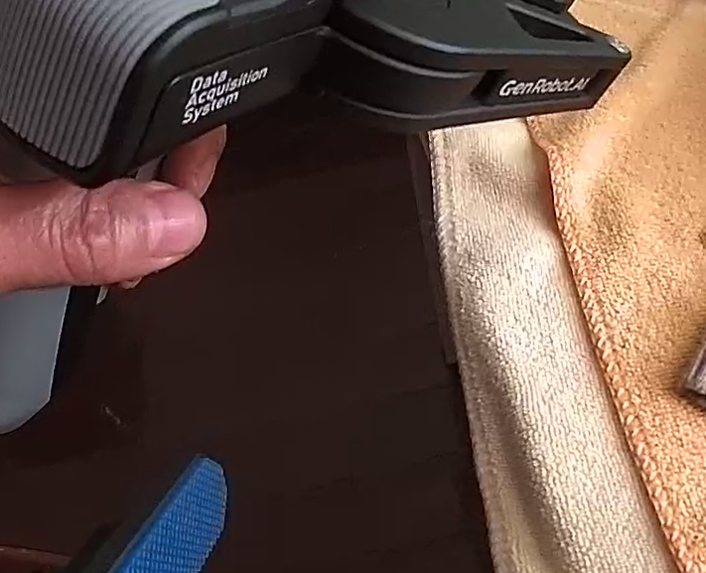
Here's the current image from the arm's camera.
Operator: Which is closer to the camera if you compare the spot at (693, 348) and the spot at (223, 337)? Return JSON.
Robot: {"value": "spot at (693, 348)"}
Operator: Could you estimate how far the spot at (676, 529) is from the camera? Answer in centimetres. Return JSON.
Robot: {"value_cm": 11.9}
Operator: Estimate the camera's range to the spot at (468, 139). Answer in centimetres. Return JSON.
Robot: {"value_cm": 20.5}
